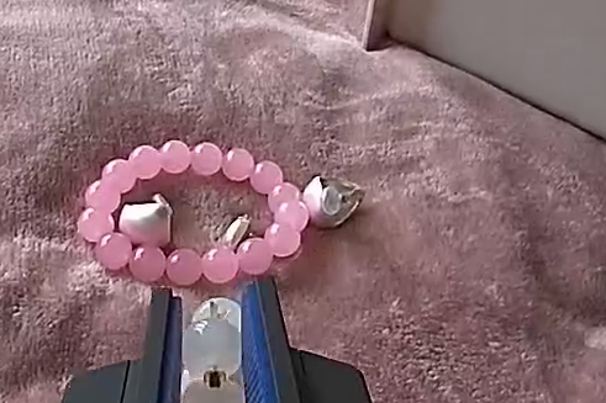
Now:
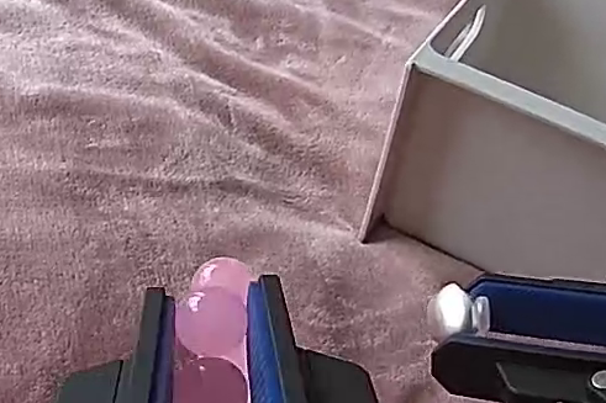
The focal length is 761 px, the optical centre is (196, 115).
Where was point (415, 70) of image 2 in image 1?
out of view
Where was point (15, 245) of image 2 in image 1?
[35, 33]
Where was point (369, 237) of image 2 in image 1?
[371, 45]
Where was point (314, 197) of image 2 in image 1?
[319, 13]
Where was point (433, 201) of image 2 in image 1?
[432, 4]
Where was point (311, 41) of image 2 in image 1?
out of view
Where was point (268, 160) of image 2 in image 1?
out of view
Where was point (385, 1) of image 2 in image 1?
out of view
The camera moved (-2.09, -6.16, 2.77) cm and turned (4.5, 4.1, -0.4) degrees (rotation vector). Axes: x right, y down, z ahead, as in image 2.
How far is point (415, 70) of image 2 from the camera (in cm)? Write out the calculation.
Match in image 1: out of view, so can't triangulate
Depth by eye ≈ 29.4 cm
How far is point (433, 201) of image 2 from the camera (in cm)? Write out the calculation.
Match in image 1: (432, 4)
Lens distortion: too large to triangulate
Depth by eye ≈ 33.2 cm
